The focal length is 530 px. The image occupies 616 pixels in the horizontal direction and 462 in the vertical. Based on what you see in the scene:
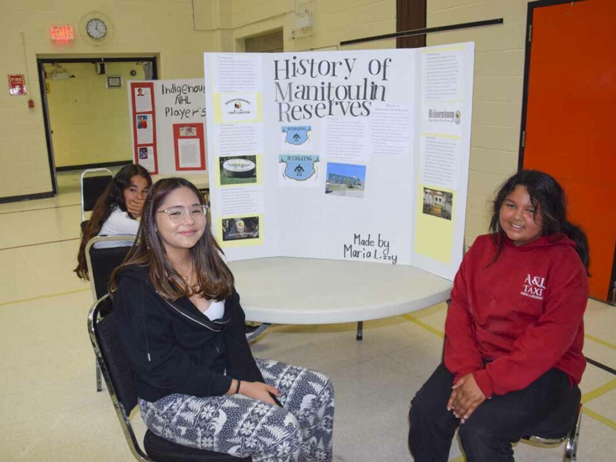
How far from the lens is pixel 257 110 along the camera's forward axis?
7.01 feet

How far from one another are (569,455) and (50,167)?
8209 mm

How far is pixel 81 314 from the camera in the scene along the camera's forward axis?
11.8ft

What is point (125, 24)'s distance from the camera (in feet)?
26.7

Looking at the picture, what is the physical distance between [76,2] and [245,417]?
8044 mm

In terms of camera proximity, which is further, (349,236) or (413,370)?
(413,370)

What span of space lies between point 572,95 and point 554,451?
2596 millimetres

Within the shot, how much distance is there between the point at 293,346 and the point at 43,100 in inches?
263

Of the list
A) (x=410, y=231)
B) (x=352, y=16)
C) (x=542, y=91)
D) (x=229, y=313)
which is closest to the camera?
(x=229, y=313)

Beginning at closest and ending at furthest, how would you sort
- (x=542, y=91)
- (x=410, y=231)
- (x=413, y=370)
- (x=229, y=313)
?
(x=229, y=313)
(x=410, y=231)
(x=413, y=370)
(x=542, y=91)

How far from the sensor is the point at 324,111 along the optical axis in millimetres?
2131

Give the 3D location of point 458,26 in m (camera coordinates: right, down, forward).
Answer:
(1.30, -1.76, 4.54)

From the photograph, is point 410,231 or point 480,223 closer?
point 410,231

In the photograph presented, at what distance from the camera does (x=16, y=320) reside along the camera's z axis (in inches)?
138

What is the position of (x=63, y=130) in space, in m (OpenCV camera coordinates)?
(-4.98, -2.05, 10.78)

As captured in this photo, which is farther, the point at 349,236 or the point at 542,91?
the point at 542,91

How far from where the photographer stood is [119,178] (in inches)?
109

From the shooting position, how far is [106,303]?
164 cm

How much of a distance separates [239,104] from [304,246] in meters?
0.64

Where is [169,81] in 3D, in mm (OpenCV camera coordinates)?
(-1439, -1550, 5466)

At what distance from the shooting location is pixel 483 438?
60.3 inches

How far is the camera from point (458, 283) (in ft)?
5.95

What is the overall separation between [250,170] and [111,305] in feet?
2.49
